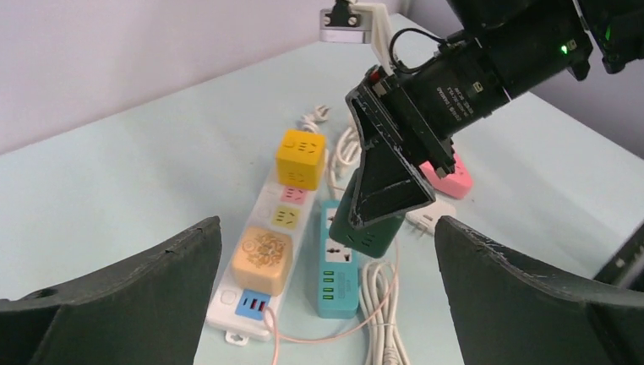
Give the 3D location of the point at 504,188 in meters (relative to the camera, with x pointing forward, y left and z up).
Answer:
(0.585, -0.298, -0.010)

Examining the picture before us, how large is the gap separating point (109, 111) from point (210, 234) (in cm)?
64.8

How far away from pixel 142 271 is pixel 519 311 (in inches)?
3.57

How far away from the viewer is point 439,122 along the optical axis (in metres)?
0.26

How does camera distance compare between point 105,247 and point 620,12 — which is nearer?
point 620,12

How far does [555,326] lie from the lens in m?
0.07

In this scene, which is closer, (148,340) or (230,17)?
(148,340)

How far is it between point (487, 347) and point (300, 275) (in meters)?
0.40

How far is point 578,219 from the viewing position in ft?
1.81

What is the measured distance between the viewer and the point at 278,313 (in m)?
0.43

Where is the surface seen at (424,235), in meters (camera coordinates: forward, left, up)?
(0.526, -0.150, -0.077)

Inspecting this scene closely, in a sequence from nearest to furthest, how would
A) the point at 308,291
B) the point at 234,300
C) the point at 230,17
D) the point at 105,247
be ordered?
the point at 234,300
the point at 308,291
the point at 105,247
the point at 230,17

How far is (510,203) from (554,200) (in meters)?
0.08

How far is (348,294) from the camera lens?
0.44 m

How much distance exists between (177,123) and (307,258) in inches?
13.87

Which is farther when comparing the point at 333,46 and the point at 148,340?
the point at 333,46

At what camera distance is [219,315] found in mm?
416

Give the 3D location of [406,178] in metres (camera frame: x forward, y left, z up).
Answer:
(0.272, -0.064, 0.003)

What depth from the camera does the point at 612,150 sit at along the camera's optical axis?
648 mm

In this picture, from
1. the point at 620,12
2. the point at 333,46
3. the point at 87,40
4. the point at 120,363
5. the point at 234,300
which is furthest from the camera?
the point at 333,46

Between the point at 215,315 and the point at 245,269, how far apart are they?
74 mm

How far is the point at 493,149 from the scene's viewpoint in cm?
64.0

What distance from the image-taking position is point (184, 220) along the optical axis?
531mm
